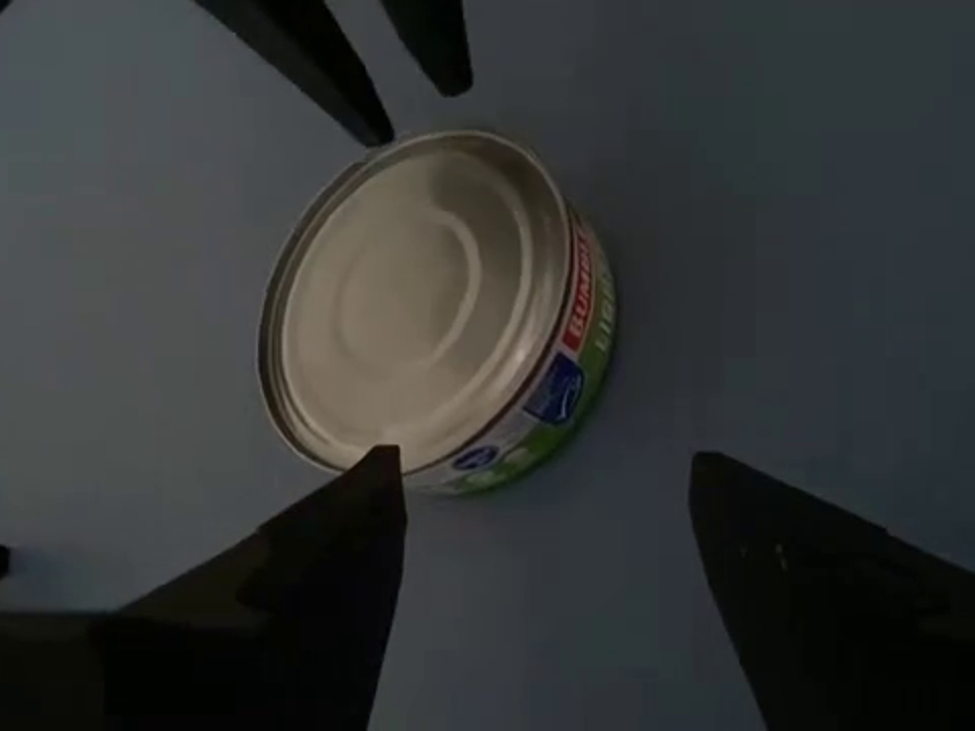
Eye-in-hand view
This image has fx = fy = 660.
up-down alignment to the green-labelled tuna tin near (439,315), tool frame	up: 2 cm
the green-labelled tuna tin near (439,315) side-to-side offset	left: 2 cm
